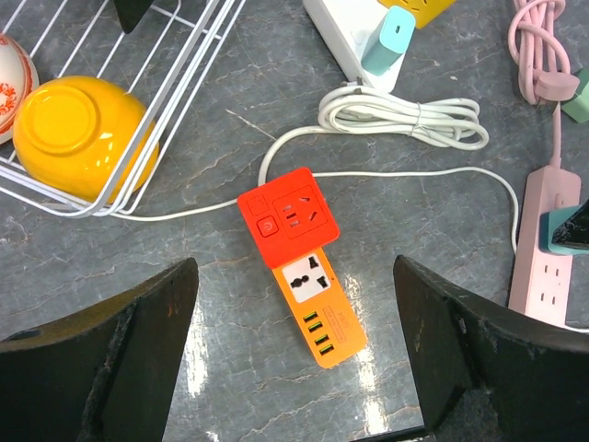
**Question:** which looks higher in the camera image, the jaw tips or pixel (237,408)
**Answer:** the jaw tips

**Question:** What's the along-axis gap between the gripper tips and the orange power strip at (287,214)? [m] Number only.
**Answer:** 0.090

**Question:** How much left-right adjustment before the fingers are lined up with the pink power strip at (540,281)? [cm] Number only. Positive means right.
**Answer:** 23.4

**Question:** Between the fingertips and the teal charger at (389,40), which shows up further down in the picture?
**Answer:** the fingertips

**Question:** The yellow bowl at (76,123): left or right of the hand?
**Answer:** left

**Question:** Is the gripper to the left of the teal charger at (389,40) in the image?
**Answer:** yes

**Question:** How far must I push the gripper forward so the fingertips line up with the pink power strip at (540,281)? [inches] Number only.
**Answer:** 3.7

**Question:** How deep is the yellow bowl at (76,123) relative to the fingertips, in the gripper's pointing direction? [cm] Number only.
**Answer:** 14.3

